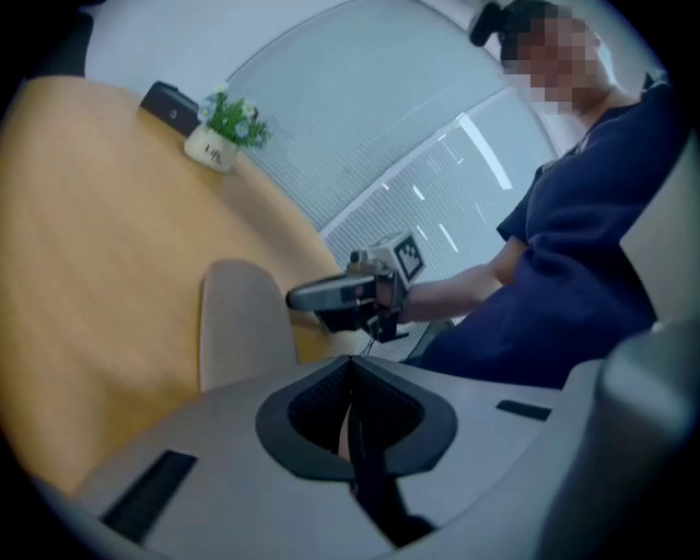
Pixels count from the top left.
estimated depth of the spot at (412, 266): 217 mm
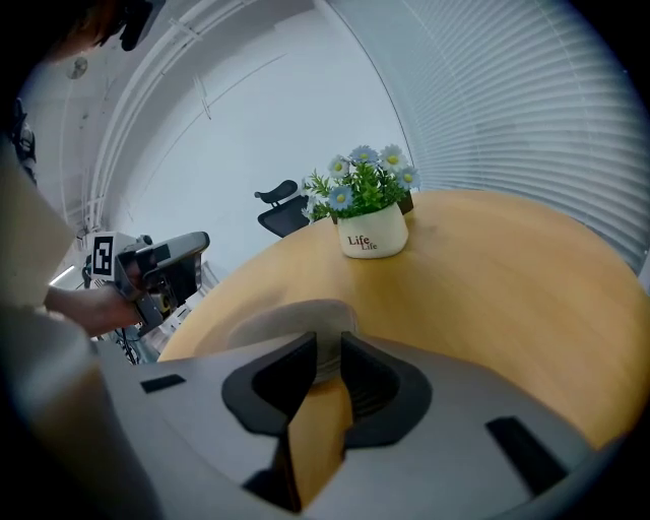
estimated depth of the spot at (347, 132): 959 mm
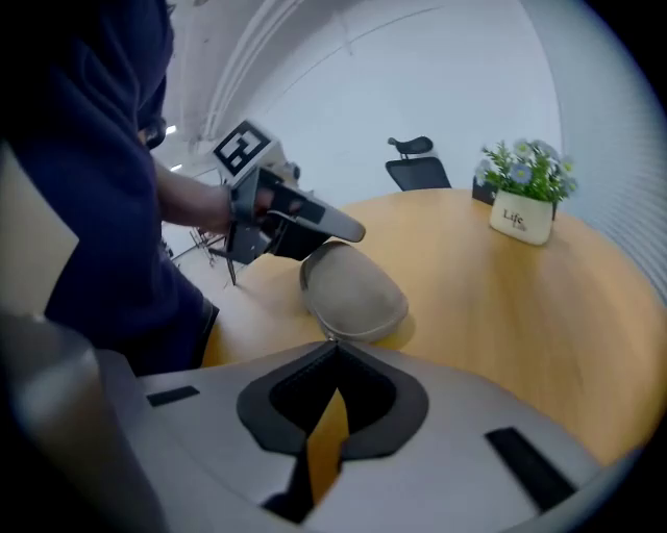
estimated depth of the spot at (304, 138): 1622 mm
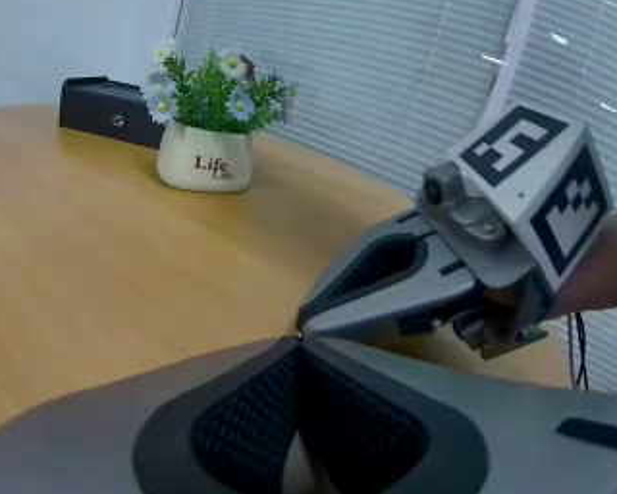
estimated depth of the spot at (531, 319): 149 mm
